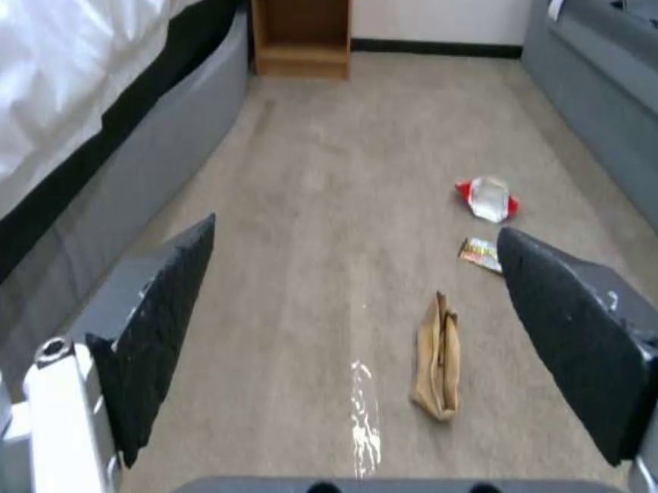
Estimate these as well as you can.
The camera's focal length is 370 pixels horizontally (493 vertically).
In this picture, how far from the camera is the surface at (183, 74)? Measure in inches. 40.2 in
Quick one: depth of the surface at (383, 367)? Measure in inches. 26.3 in
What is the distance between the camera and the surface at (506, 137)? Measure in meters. 1.252 m
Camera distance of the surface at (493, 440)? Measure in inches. 23.1 in
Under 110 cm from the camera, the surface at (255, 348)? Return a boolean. true
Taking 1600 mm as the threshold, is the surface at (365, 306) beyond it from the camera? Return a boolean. false
